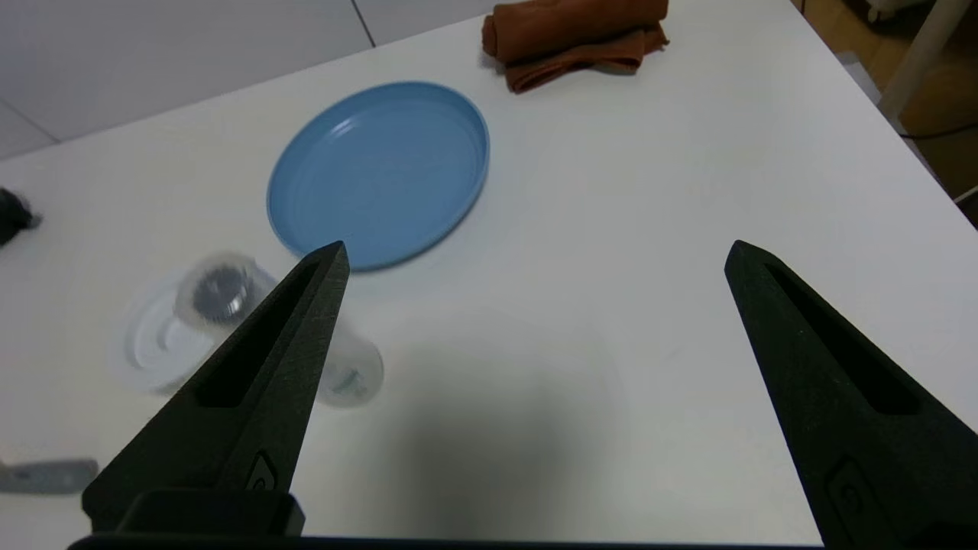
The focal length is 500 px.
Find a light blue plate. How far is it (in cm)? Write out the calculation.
Location: (378, 176)
Edges: (277, 235), (482, 118)
Apparent size = sqrt((482 - 277)^2 + (235 - 118)^2) = 236 px
Actual size: about 20.0 cm
Depth = focal length * actual size / apparent size = 500 * 20.0 / 236 = 42.4 cm
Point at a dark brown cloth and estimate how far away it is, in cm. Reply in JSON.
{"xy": [552, 37], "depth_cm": 43.2}
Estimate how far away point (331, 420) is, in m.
0.347
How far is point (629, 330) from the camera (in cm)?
33.1
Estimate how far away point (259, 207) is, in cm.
46.9
